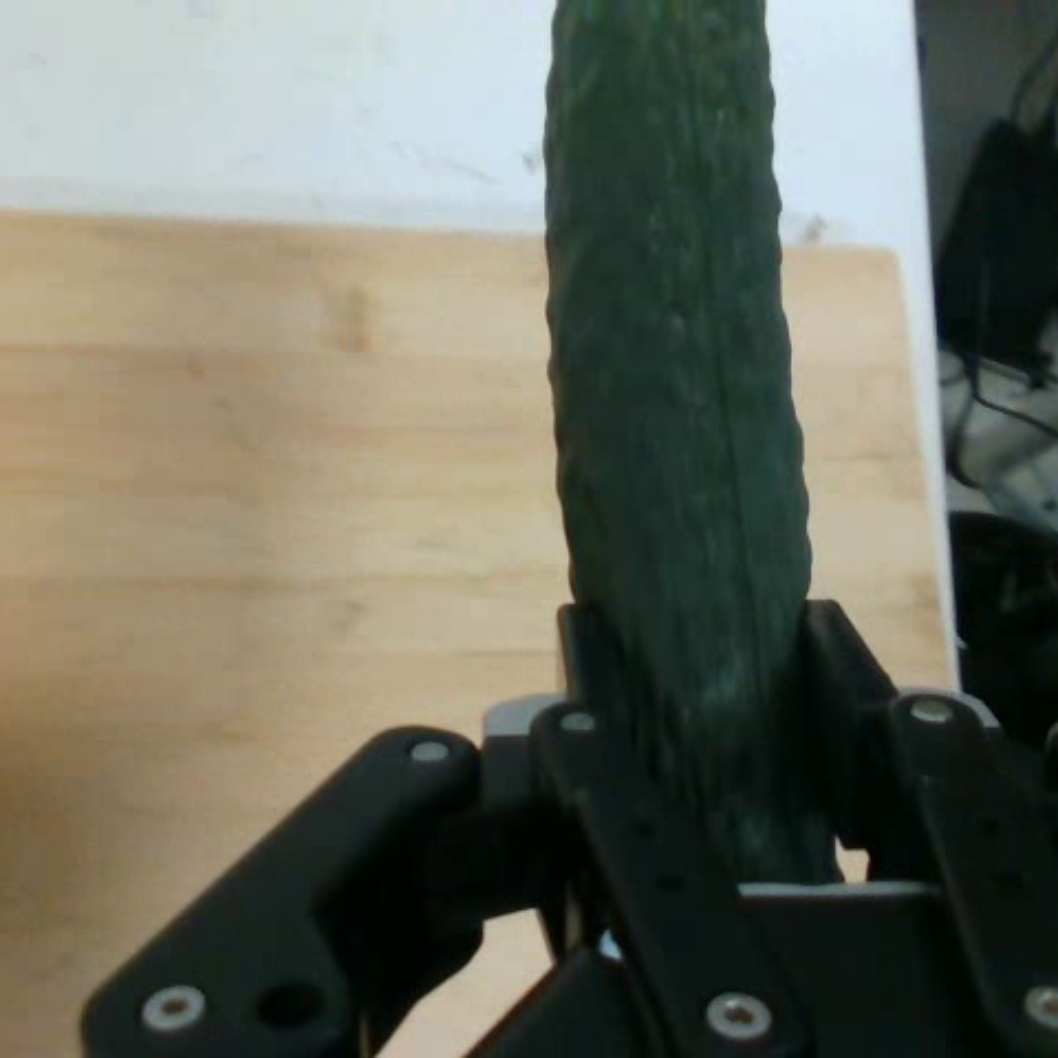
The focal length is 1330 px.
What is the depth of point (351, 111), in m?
0.471
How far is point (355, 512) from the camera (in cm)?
40.6
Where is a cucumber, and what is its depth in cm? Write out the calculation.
Location: (679, 483)
Opposite edges: (557, 451), (799, 432)
Apparent size = √((799 − 557)² + (451 − 432)²) = 243 px
True size ≈ 3.6 cm
Depth = focal length × true size ÷ apparent size = 1330 × 3.6 ÷ 243 = 19.7 cm
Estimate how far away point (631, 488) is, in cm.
19.0
